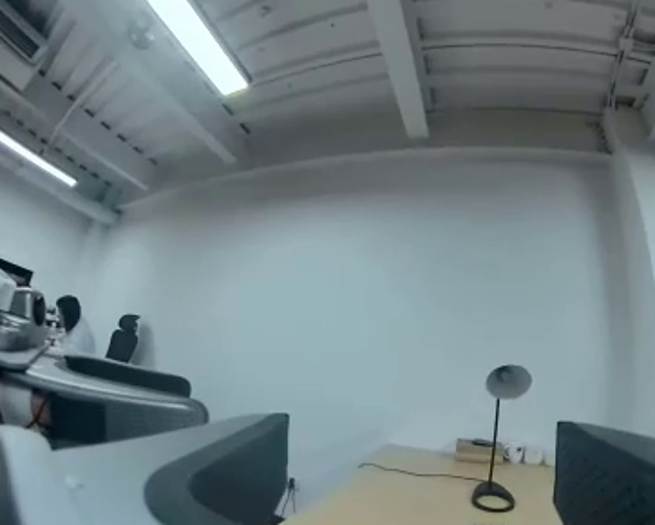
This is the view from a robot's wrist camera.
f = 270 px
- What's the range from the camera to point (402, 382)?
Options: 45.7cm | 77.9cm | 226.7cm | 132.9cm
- 132.9cm
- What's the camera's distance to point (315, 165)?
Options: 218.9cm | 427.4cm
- 218.9cm
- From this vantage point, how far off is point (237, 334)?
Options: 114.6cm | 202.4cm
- 202.4cm
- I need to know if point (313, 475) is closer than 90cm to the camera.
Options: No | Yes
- No
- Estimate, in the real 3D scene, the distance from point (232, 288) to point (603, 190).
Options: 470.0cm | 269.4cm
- 269.4cm
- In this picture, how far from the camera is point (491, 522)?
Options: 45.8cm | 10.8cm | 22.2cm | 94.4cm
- 45.8cm
